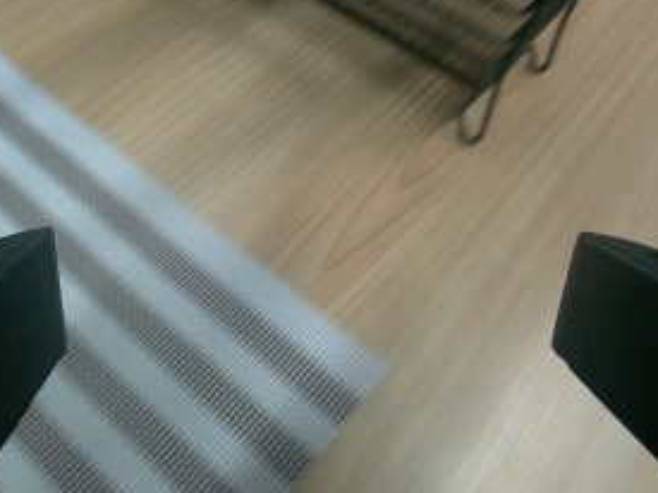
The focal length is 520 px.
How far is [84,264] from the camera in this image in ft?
0.577

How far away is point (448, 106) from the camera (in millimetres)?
240

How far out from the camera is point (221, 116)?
219mm

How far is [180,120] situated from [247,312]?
0.091 m

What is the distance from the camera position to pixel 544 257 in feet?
0.682

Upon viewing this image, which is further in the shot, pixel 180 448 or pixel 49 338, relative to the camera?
pixel 180 448

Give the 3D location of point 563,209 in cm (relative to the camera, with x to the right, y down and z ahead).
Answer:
(9.2, -1.5, 22.0)

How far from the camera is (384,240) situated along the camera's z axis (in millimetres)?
200

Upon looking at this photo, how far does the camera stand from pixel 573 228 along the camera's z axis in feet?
0.711

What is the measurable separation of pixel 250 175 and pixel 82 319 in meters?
0.083

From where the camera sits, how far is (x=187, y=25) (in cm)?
24.4

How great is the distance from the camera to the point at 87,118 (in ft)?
0.679

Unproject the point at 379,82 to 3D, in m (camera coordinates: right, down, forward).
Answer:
(0.022, -0.075, 0.241)

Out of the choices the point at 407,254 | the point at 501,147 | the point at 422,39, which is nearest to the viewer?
the point at 407,254

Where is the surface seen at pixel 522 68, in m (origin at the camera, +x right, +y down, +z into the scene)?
(0.091, -0.085, 0.259)

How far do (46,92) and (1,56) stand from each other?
0.033 meters

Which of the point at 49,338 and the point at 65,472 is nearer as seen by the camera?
the point at 49,338

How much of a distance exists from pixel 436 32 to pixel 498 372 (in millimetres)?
167

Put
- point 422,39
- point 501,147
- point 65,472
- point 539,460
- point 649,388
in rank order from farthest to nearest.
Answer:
point 422,39
point 501,147
point 539,460
point 65,472
point 649,388

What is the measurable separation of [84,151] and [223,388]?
11.2 cm

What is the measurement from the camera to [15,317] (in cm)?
7.0

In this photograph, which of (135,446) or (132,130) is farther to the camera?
(132,130)

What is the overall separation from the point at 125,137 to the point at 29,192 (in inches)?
1.72
